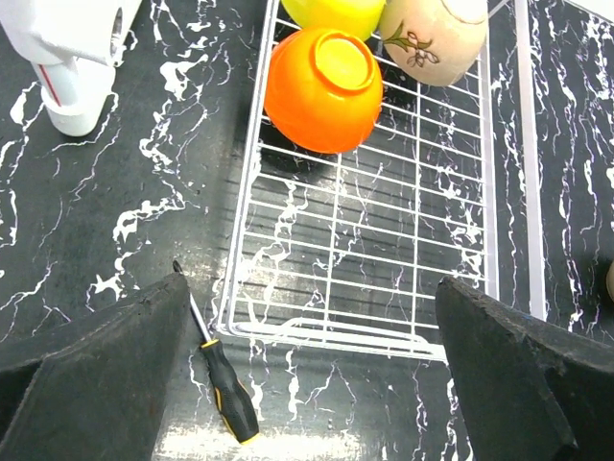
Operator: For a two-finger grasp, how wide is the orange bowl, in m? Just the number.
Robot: 0.097
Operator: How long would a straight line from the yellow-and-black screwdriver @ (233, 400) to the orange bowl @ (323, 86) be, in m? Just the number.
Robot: 0.257
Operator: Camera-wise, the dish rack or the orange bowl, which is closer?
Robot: orange bowl
